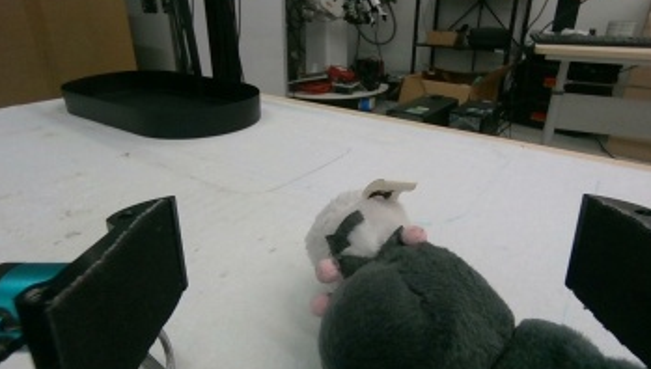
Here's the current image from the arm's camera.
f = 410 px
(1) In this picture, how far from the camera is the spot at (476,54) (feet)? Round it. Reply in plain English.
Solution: From the lens, the spot at (476,54) is about 10 feet away.
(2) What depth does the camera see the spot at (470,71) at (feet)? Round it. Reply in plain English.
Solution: As far as I can tell, the spot at (470,71) is 10 feet from the camera.
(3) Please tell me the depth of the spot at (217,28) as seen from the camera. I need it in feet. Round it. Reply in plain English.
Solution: Along the camera's viewing axis, the spot at (217,28) is 5 feet out.
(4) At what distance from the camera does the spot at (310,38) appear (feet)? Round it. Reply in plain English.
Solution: Relative to the camera, the spot at (310,38) sits at a depth of 10 feet.
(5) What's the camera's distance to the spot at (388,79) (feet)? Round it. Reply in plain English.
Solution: The depth at the spot at (388,79) is 11 feet.
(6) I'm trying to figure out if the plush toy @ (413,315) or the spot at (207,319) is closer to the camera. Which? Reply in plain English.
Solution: Looking at the plush toy @ (413,315) and the spot at (207,319), the camera sits closer to the plush toy @ (413,315).
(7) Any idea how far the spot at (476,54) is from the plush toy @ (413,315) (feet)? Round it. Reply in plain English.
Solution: The spot at (476,54) and the plush toy @ (413,315) are 10 feet apart.
